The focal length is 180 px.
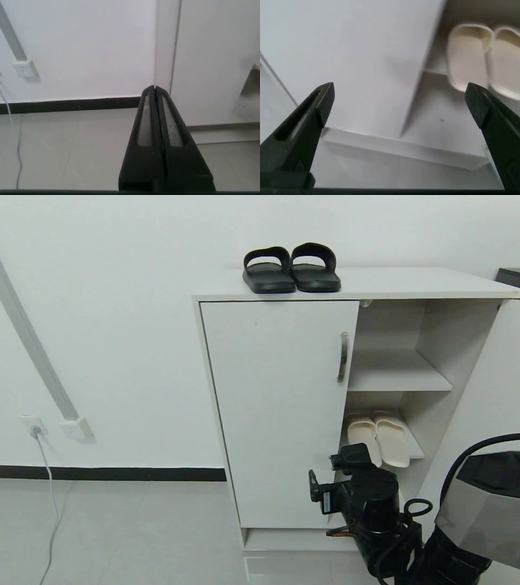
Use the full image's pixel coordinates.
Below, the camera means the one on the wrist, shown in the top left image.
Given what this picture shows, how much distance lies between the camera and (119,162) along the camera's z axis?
0.726 metres

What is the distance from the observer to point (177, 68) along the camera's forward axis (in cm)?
51.8

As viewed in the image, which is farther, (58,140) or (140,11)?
(58,140)

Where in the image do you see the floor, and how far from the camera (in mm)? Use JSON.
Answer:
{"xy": [65, 152], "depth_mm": 797}

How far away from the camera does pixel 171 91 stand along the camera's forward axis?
0.574 m

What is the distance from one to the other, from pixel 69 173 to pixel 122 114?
14.44 inches

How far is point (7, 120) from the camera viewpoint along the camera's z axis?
37.27 inches

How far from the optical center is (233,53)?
1.634 feet

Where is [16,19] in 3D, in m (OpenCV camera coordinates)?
(-0.436, -0.297, 0.697)

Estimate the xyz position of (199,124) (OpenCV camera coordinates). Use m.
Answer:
(0.282, 0.111, 0.697)

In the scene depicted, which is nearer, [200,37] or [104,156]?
[200,37]

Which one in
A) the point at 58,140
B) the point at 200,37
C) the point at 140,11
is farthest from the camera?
the point at 58,140

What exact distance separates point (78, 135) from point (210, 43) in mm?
690

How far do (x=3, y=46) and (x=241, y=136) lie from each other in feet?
3.708

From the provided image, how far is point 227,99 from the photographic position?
24.24 inches

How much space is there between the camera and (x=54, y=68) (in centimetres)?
82.1

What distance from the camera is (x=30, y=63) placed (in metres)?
0.783

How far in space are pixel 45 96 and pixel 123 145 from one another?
47.0cm
